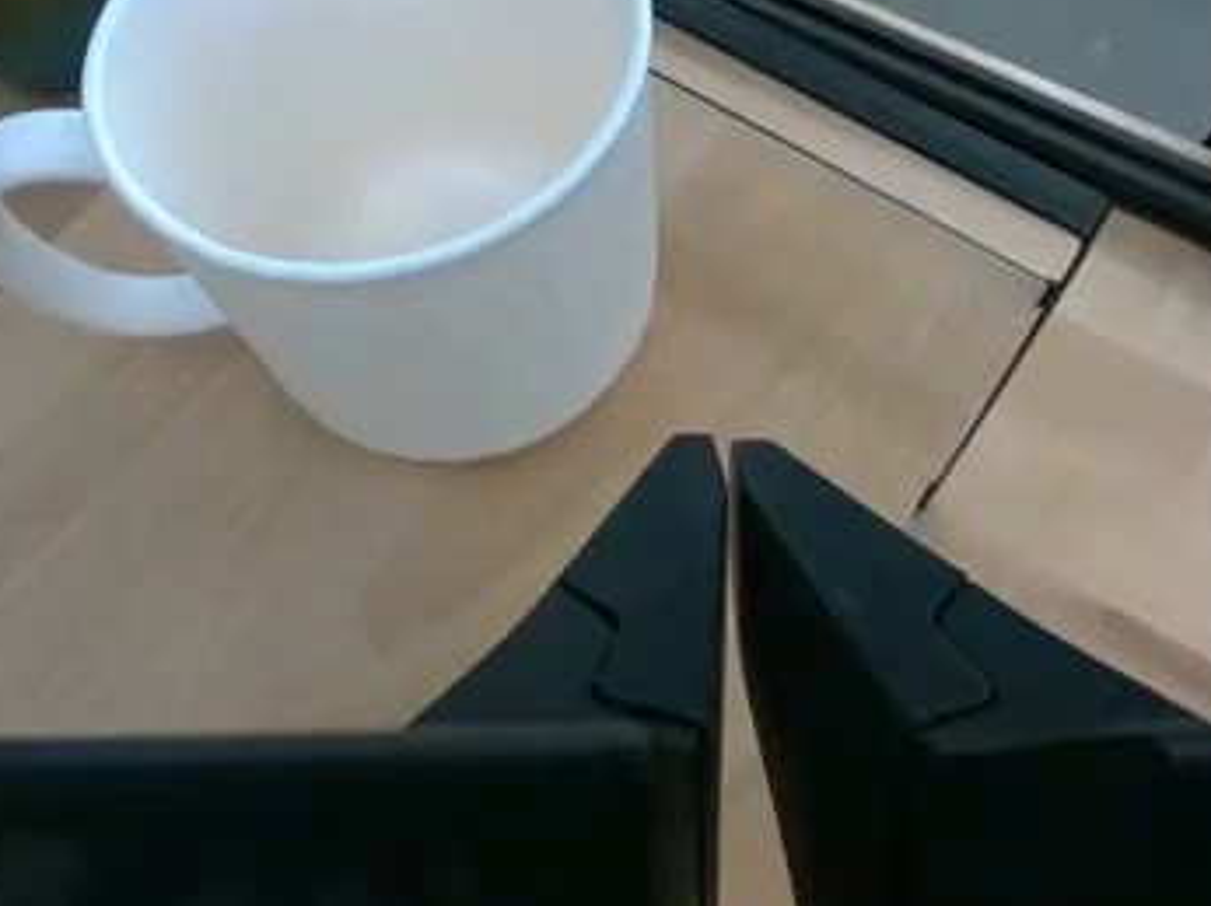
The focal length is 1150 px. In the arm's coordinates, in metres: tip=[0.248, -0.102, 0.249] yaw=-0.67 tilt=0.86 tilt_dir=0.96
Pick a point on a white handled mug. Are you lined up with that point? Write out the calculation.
White handled mug: pixel (355, 120)
Where the gripper would land if lowered straight down: (741, 781)
Offset right in the image ≈ -0.073 m
Offset up in the image ≈ 0.104 m
Image right, in the arm's axes = (cos(yaw), sin(yaw)) = (cos(-0.67), sin(-0.67)) = (0.784, -0.621)
Image up, in the arm's axes = (-sin(yaw), cos(yaw)) = (0.621, 0.784)
Move = offset right · image right + offset up · image up = -0.073 · (0.784, -0.621) + 0.104 · (0.621, 0.784) = (0.007, 0.127) m
New position = tip + move = (0.248, -0.102) + (0.007, 0.127) = (0.255, 0.025) m
Distance to move = √(0.007² + 0.127²) = 0.127 m
Lined up (within 0.02 m)? 0.127 ≥ 0.02, so no
